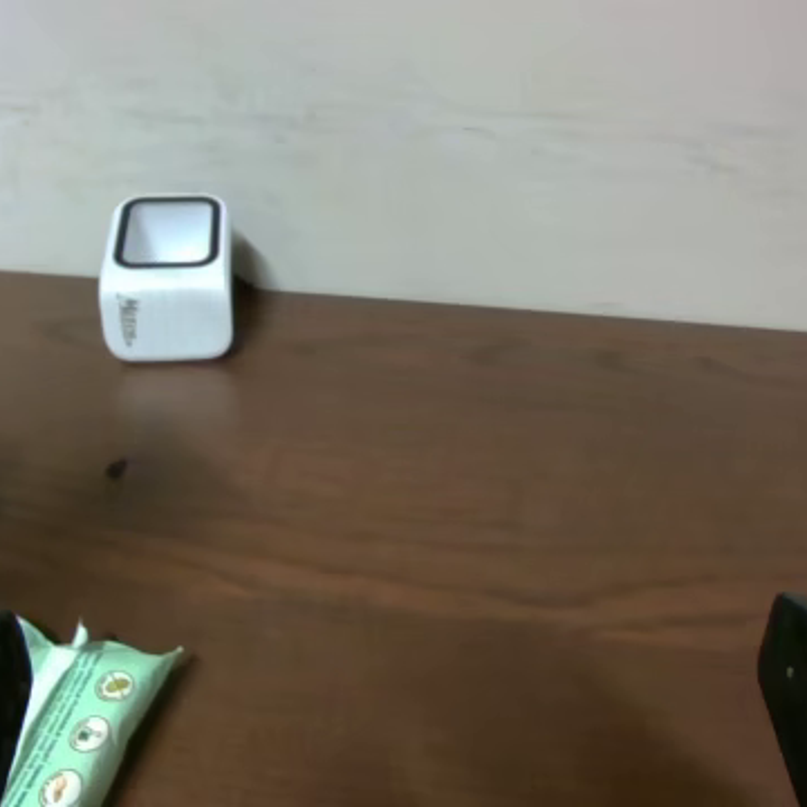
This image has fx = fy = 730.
Please work out how wide the white barcode scanner is. [centimeters] Reply in plain English.
=> The physical width of the white barcode scanner comes out to 8.8 centimeters.
Between the white barcode scanner and the green packet, which is nearer the lens? Reply in plain English.
=> Of the green packet and the white barcode scanner, nearest the camera position is the green packet.
